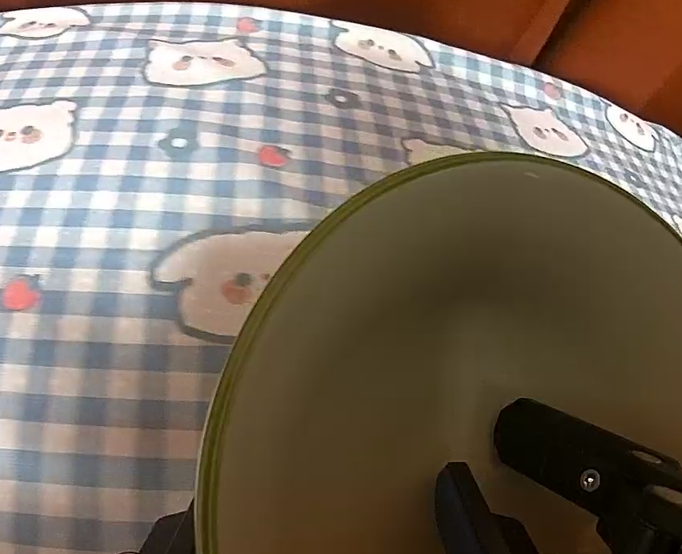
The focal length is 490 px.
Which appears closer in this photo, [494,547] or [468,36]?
[494,547]

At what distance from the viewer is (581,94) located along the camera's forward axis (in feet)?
1.675

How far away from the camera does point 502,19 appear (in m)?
0.454

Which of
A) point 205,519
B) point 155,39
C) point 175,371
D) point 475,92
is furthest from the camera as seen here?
point 475,92

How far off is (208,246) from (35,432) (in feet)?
0.440

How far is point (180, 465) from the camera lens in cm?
19.5

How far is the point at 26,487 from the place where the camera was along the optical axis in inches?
6.60

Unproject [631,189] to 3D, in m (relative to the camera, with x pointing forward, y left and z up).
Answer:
(0.452, -0.304, 0.102)

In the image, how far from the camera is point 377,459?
4.04 inches

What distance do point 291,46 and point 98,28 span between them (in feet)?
0.585

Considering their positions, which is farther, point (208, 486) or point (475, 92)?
point (475, 92)

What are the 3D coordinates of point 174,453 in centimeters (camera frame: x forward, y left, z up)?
(19.8, 7.3, -7.6)

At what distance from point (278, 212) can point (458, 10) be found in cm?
32.9

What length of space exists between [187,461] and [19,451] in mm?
80

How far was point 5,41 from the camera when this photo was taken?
33.6 cm

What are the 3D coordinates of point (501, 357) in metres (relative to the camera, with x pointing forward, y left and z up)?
(0.119, -0.041, -0.020)

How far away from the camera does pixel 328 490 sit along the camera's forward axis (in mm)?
93

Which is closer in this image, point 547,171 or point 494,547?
point 494,547

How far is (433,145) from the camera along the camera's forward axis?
1.238 ft

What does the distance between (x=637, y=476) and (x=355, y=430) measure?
0.060 meters

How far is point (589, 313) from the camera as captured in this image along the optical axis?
0.371ft

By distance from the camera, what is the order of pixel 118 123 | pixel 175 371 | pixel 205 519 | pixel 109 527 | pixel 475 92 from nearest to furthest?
pixel 205 519
pixel 109 527
pixel 175 371
pixel 118 123
pixel 475 92

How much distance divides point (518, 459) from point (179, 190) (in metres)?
0.243
